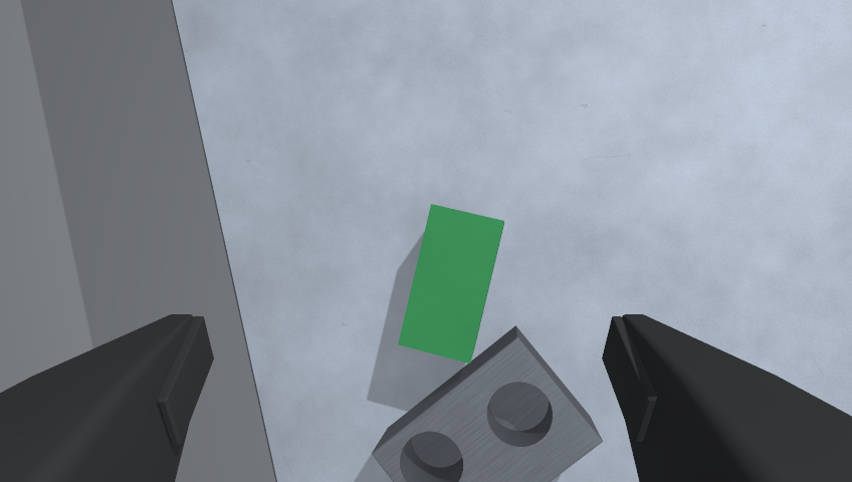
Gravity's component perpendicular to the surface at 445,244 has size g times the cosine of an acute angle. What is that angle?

0 degrees

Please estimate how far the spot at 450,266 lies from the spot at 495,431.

89 mm

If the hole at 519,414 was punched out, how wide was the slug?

33 mm

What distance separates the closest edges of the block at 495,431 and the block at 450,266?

4 mm

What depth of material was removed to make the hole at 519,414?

27 mm

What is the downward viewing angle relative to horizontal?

83 degrees

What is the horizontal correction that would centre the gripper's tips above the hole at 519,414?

72 mm

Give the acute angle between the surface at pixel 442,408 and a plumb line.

90 degrees

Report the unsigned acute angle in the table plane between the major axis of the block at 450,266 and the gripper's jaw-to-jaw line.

77 degrees

